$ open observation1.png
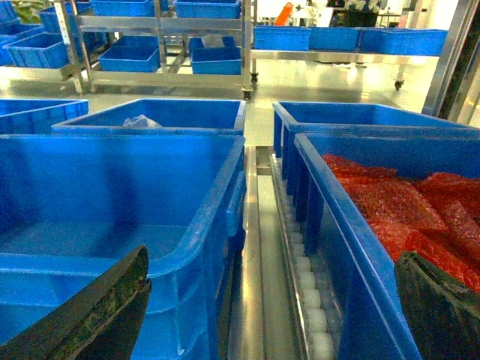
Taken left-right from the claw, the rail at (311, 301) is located 7.5 cm to the right.
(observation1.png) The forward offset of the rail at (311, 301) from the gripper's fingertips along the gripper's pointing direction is 19.3 cm.
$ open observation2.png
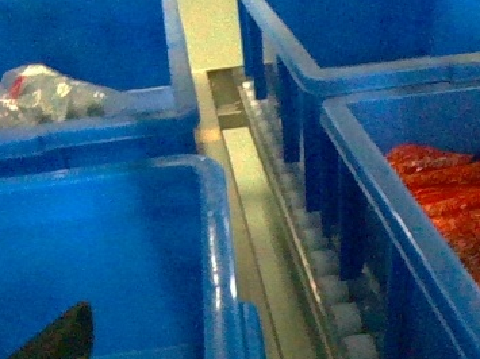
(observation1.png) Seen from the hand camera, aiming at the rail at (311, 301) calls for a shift down.
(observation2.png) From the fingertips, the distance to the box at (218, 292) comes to 14.5 cm.
